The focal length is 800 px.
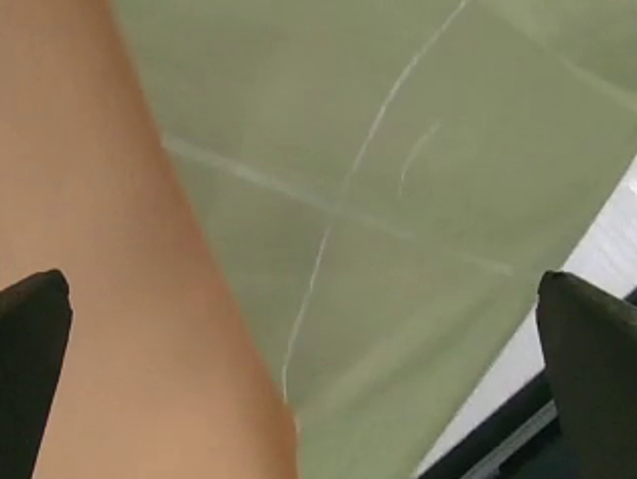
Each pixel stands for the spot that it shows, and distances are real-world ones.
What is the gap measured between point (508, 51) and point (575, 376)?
0.192 m

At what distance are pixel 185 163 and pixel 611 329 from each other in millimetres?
196

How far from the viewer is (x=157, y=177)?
0.953ft

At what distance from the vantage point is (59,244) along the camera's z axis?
29.5cm

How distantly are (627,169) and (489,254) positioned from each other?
69 mm

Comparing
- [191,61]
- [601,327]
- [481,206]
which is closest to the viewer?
[601,327]

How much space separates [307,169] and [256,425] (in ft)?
0.371

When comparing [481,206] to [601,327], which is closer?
[601,327]

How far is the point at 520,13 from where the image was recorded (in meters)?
0.290

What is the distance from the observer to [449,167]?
0.307m

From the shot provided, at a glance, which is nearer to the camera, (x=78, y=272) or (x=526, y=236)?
(x=78, y=272)

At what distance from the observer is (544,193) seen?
1.061 feet

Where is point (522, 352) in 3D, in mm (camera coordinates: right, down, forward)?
(92, 51, 365)

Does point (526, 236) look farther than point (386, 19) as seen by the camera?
Yes

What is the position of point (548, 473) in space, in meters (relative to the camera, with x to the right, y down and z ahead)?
(0.113, 0.115, 0.396)

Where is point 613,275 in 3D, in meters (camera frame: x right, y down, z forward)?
(0.131, 0.016, 0.355)

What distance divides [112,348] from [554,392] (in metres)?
0.212

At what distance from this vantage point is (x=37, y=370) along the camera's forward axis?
0.435 ft

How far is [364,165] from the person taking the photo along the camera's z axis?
0.300 meters

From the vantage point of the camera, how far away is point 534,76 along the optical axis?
0.992ft

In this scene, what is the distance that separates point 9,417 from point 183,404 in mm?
211

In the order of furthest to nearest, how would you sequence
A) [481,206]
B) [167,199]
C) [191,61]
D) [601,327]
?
[481,206]
[167,199]
[191,61]
[601,327]

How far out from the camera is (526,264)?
334 millimetres
